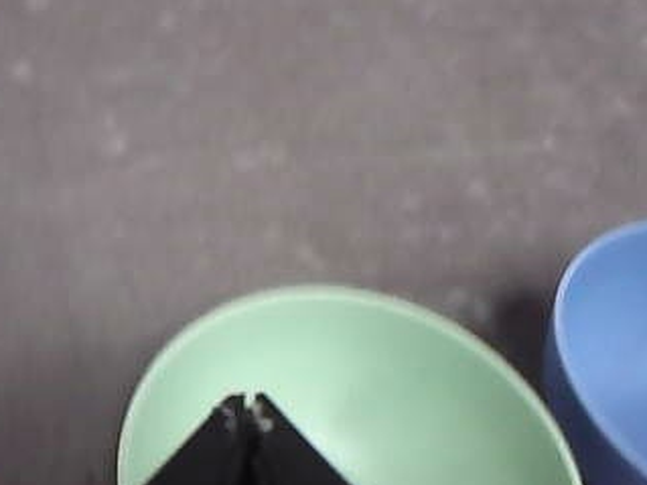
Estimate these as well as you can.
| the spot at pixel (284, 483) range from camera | 0.102 m |
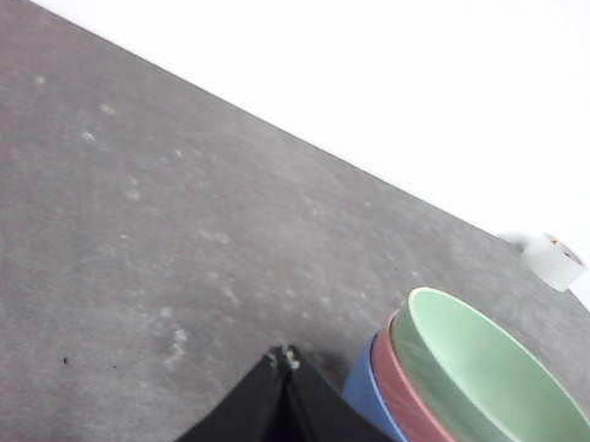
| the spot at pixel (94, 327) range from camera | 0.334 m |
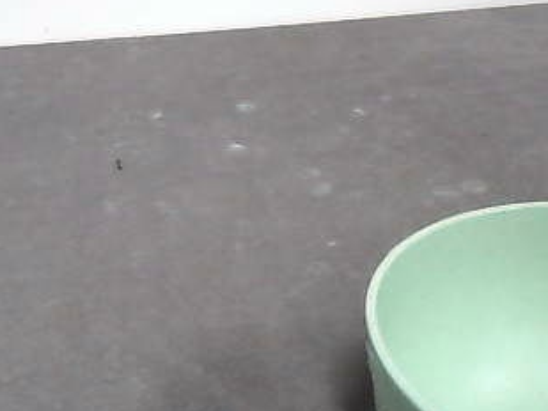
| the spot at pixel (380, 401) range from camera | 0.235 m |
